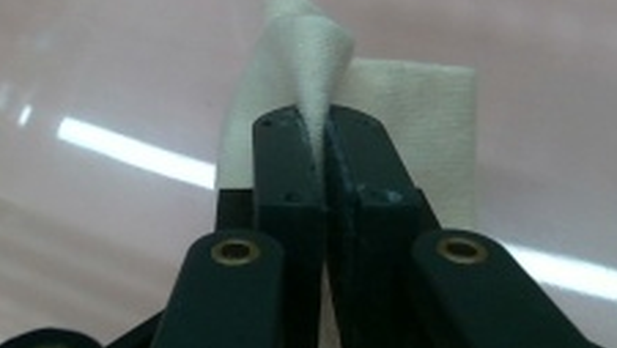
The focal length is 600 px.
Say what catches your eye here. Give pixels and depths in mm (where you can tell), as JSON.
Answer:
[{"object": "pale cream cloth", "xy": [426, 127]}, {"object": "basket floor", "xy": [97, 45], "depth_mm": 193}]

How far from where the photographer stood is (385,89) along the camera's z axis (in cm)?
15.0

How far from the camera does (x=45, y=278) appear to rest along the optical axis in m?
0.175

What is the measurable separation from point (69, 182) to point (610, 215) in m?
0.154

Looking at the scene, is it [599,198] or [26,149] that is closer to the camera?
[599,198]

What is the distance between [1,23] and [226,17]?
0.271ft

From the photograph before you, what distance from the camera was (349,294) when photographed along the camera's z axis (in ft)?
0.270

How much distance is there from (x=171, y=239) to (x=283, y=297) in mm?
108

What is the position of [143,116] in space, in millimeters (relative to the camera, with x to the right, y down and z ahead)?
(-52, -18, 185)

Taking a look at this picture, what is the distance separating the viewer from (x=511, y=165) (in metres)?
0.169

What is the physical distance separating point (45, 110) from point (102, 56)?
0.026m

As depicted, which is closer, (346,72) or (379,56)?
(346,72)

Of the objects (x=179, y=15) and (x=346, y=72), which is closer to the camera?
(x=346, y=72)

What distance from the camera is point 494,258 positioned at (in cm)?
7.4

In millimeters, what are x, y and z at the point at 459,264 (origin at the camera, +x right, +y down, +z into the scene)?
(18, 11, 73)

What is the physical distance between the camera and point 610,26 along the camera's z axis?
175 mm

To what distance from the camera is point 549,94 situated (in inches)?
6.78

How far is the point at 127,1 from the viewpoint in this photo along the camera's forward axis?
0.196 metres
